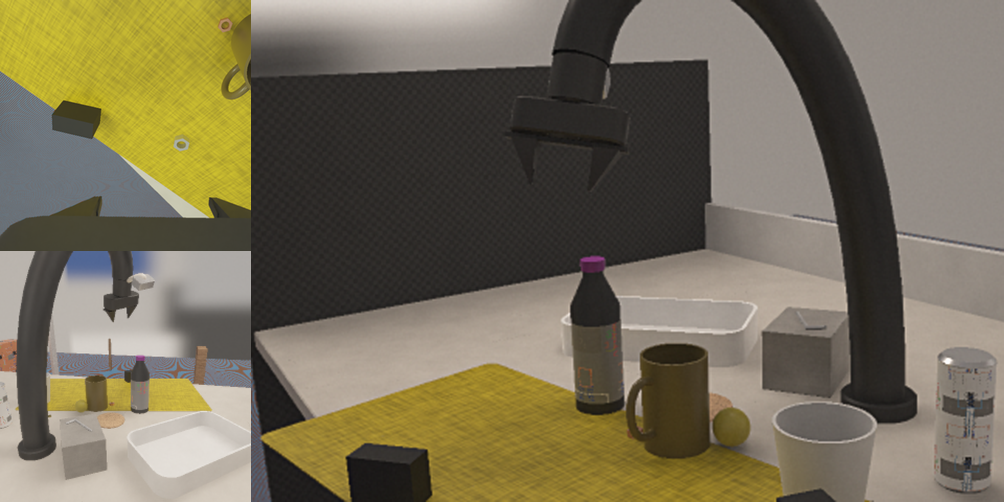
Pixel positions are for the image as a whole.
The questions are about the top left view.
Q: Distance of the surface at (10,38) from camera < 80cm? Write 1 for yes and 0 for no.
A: 1
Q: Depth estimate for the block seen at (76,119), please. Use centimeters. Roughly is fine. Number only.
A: 44
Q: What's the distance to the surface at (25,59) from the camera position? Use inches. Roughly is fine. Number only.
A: 18
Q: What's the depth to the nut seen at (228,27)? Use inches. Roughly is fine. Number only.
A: 14
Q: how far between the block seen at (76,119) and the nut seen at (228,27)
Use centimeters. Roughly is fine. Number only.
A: 27
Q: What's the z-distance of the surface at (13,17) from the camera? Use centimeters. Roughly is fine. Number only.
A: 41
